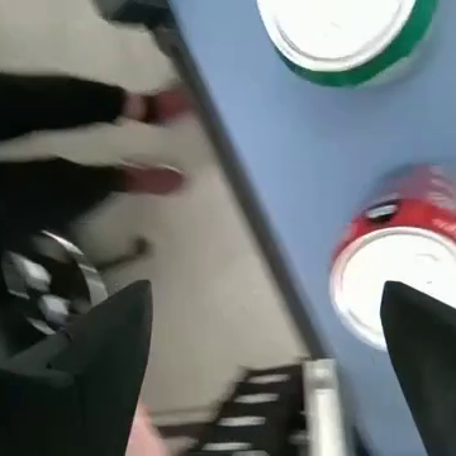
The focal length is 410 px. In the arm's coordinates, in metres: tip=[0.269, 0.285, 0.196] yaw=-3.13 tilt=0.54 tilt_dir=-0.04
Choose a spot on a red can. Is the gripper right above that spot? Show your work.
Red can: pixel (416, 242)
Where the gripper would land: (341, 235)
Error right in the image ≈ 0.026 m
Error up in the image ≈ 0.002 m
Image right, in the arm's axes = (cos(yaw), sin(yaw)) = (cos(-3.13), sin(-3.13)) = (-1.000, -0.012)
Image up, in the arm's axes = (-sin(yaw), cos(yaw)) = (0.012, -1.000)
Move = error right · image right + error up · image up = 0.026 · (-1.000, -0.012) + 0.002 · (0.012, -1.000) = (-0.026, -0.002) m
New position = tip + move = (0.269, 0.285) + (-0.026, -0.002) = (0.243, 0.283) m
Length of the move = √((-0.026)² + (-0.002)²) = 0.026 m
Lined up (within 0.02 m)? 0.026 ≥ 0.02, so no
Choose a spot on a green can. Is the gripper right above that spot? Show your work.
Green can: pixel (346, 42)
Where the gripper would land: (341, 235)
Error right in the image ≈ -0.001 m
Error up in the image ≈ 0.066 m
Image right, in the arm's axes = (cos(yaw), sin(yaw)) = (cos(-3.13), sin(-3.13)) = (-1.000, -0.012)
Image up, in the arm's axes = (-sin(yaw), cos(yaw)) = (0.012, -1.000)
Move = error right · image right + error up · image up = -0.001 · (-1.000, -0.012) + 0.066 · (0.012, -1.000) = (0.002, -0.066) m
New position = tip + move = (0.269, 0.285) + (0.002, -0.066) = (0.271, 0.219) m
Length of the move = √(0.002² + (-0.066)²) = 0.066 m
Lined up (within 0.02 m)? 0.066 ≥ 0.02, so no
